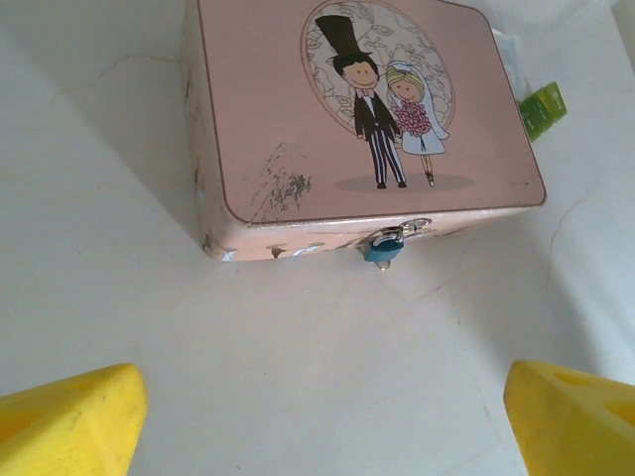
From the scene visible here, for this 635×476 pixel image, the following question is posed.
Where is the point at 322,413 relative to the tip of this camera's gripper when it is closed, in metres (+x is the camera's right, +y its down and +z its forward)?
(0.002, 0.086, 0.175)

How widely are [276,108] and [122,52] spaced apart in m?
0.143

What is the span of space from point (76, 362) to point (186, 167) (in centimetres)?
14.0

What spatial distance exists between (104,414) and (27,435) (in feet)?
0.055

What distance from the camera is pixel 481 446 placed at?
1.018ft

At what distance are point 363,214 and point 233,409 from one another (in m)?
0.148

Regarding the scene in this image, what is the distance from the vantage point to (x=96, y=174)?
0.822ft

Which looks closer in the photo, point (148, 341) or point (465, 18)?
point (148, 341)

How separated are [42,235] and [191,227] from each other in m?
0.086

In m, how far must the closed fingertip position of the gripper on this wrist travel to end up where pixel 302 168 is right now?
0.144

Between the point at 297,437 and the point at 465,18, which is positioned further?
the point at 465,18

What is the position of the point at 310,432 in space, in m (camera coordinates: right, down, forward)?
(-0.005, 0.132, 0.261)

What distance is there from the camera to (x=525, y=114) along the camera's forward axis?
1.363 feet

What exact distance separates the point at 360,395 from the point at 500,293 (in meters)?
0.173

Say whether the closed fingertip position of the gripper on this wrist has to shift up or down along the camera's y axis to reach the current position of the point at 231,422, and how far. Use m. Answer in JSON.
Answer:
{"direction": "down", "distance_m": 0.082}

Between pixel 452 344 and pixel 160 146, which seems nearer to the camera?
pixel 160 146

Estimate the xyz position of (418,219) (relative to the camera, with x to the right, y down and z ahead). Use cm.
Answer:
(6.3, -1.1, 24.4)

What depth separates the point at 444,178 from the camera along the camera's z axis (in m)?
0.255

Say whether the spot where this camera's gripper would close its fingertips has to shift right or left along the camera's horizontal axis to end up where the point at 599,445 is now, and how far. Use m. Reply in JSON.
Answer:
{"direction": "right", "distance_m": 0.045}

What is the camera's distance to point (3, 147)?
9.19 inches

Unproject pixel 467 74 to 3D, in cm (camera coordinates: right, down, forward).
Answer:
(11.4, -12.4, 29.5)

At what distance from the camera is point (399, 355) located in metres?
0.304

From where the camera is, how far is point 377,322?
0.996 ft

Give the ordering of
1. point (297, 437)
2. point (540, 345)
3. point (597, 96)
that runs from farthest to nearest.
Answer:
point (597, 96)
point (540, 345)
point (297, 437)

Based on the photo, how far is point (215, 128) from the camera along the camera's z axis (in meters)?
0.205

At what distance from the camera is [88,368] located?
22.2cm

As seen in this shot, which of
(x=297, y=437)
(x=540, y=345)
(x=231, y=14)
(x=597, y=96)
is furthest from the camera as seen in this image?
(x=597, y=96)
